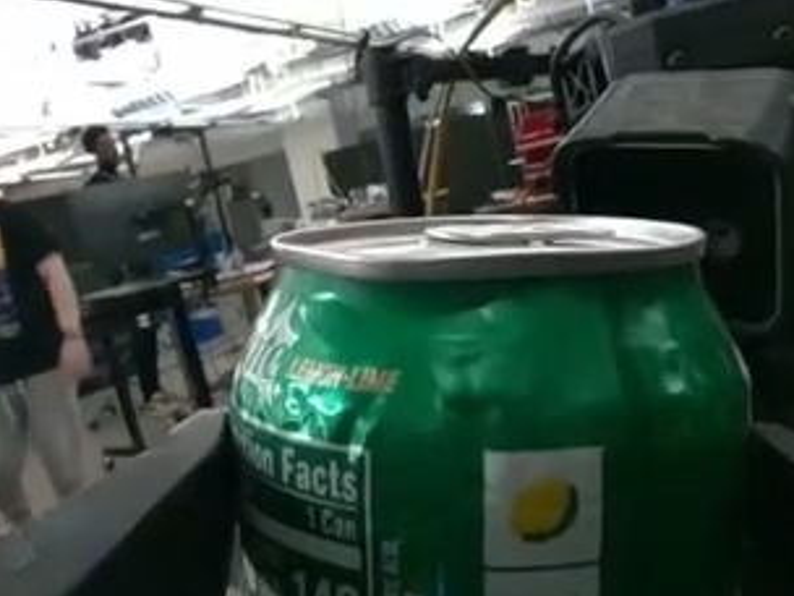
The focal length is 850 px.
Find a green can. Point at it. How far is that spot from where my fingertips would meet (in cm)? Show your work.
Where the fingertips would meet: at (493, 456), depth ≈ 11.0 cm
Green can: at (492, 382), depth ≈ 8.2 cm
Forward = object depth - fingertip depth = 8.2 - 11.0 = -2.8 cm
Right of the fingertips ≈ -0.3 cm
Down from the fingertips ≈ -1.2 cm
Total distance = √(forward² + right² + down²) = √((-2.8)² + (-0.3)² + (-1.2)²) = 3.1 cm
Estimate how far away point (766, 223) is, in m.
0.156
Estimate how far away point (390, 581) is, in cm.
8.4
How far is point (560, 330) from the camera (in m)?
0.085
